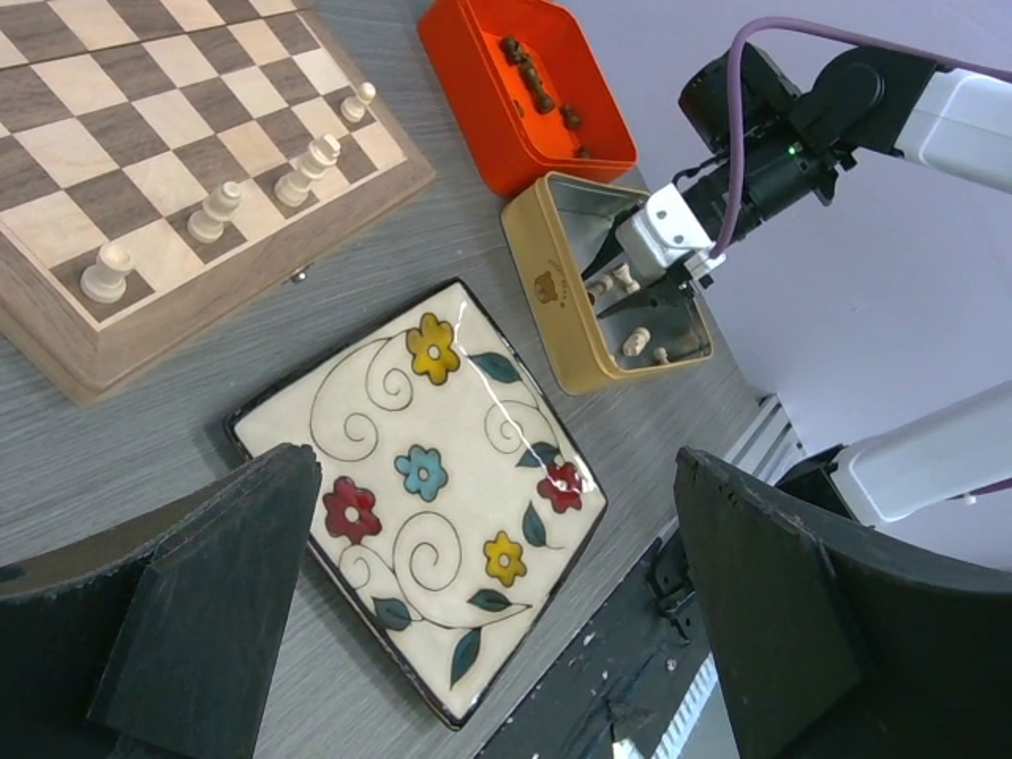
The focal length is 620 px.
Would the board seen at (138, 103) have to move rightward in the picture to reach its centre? yes
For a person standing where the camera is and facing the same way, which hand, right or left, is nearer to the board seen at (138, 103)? left
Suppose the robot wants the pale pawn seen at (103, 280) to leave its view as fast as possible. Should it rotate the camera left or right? right
